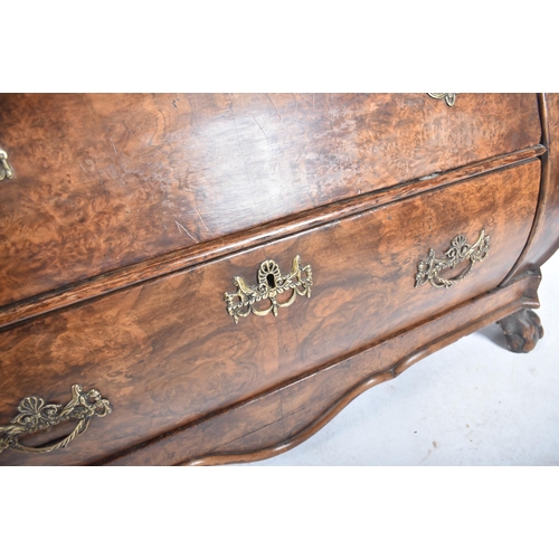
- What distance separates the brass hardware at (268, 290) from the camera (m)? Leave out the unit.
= 1.011
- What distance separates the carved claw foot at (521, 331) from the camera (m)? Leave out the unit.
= 1.445
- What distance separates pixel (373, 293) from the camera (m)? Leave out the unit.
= 1.124
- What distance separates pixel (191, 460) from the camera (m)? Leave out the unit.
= 1.133
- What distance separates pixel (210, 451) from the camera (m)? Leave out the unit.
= 1.150
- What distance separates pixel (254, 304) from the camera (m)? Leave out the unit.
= 1.023
